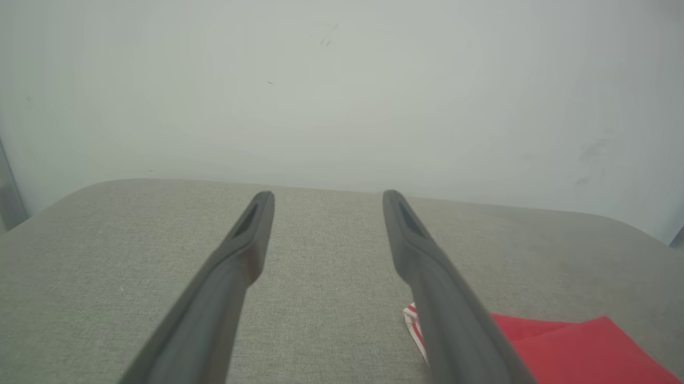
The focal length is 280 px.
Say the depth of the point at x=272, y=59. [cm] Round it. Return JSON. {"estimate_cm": 54}
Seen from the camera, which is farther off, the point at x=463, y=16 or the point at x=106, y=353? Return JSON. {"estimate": "point at x=463, y=16"}
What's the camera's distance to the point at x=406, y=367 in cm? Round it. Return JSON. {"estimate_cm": 23}
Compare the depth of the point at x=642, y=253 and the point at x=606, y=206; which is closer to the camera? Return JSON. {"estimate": "point at x=642, y=253"}
